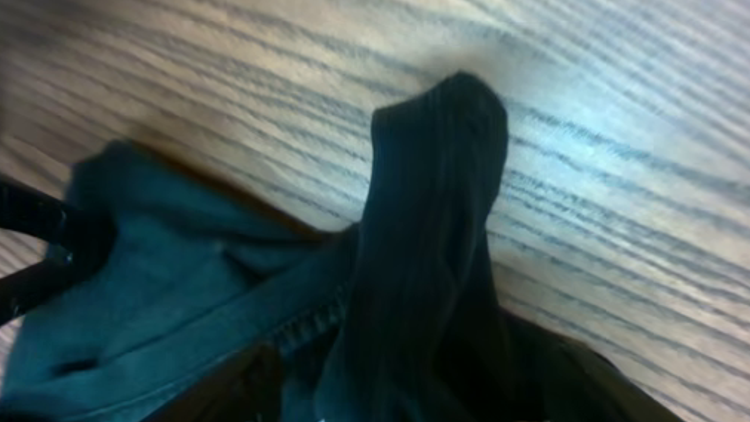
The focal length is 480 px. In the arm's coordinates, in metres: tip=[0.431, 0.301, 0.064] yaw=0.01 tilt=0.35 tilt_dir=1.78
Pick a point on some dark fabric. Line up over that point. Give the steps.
Dark fabric: pixel (421, 370)
Where the gripper would land: (424, 293)
Gap right in the image ≈ -0.001 m
Gap up in the image ≈ -0.022 m
Image right, in the arm's axes = (cos(yaw), sin(yaw)) = (cos(0.01), sin(0.01)) = (1.000, 0.010)
Image up, in the arm's axes = (-sin(yaw), cos(yaw)) = (-0.010, 1.000)
Move = gap right × image right + gap up × image up = -0.001 × (1.000, 0.010) + (-0.022) × (-0.010, 1.000) = (-0.001, -0.022) m
Target = tip + move = (0.431, 0.301) + (-0.001, -0.022) = (0.430, 0.279) m
Distance to move = √((-0.001)² + (-0.022)²) = 0.022 m
Lined up already (within 0.02 m)? 0.022 ≥ 0.02, so no
